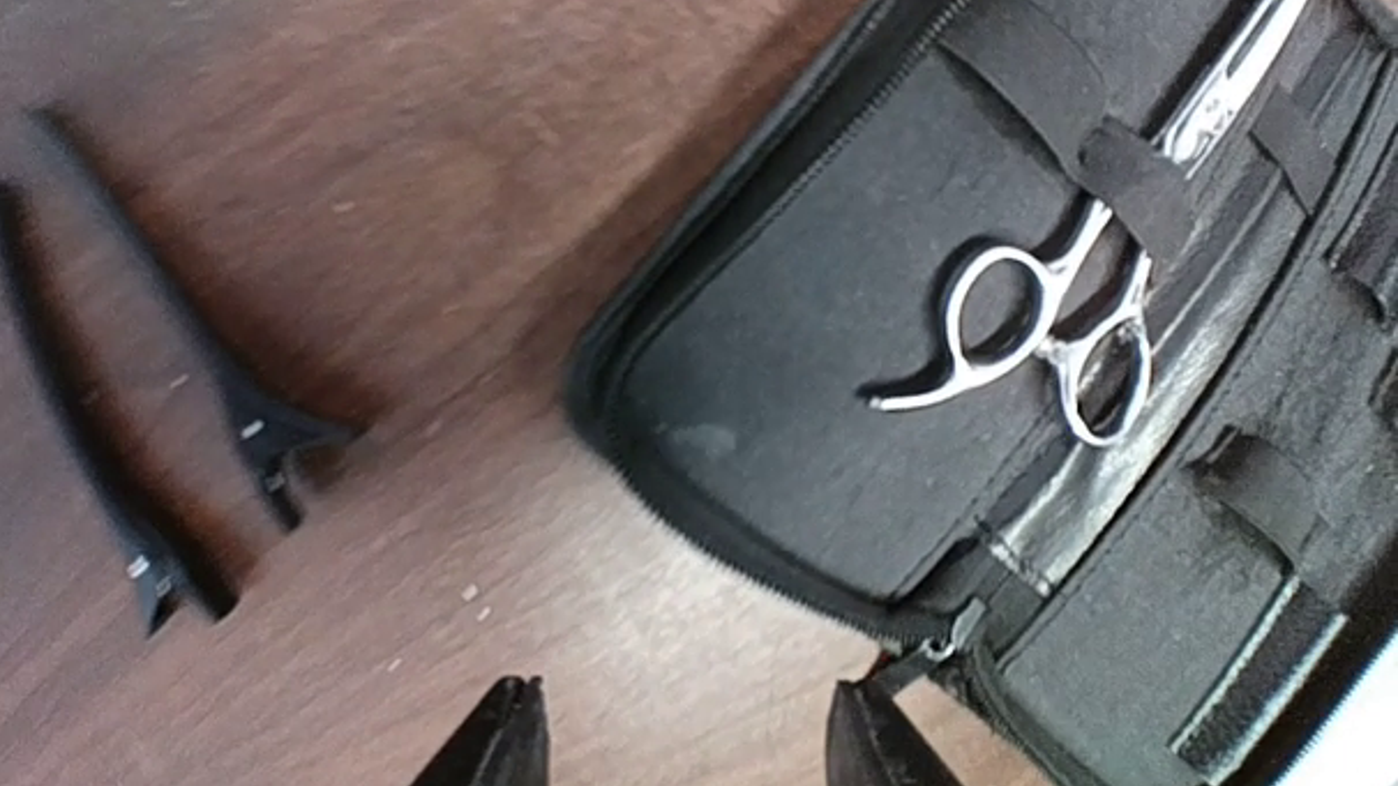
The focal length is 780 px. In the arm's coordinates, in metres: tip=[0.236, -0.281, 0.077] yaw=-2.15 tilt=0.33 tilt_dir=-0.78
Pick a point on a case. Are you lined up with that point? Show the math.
Case: at (845, 316)
Where the gripper would land: (665, 538)
Error right in the picture ≈ 0.033 m
Error up in the picture ≈ 0.049 m
Picture right, in the arm's axes = (cos(yaw), sin(yaw)) = (cos(-2.15), sin(-2.15)) = (-0.547, -0.837)
Picture up, in the arm's axes = (-sin(yaw), cos(yaw)) = (0.837, -0.547)
Move = error right × picture right + error up × picture up = 0.033 × (-0.547, -0.837) + 0.049 × (0.837, -0.547) = (0.023, -0.054) m
Goal = tip + move = (0.236, -0.281) + (0.023, -0.054) = (0.259, -0.335) m
Length of the move = √(0.023² + (-0.054)²) = 0.059 m
Lined up (within 0.02 m)? 0.059 ≥ 0.02, so no
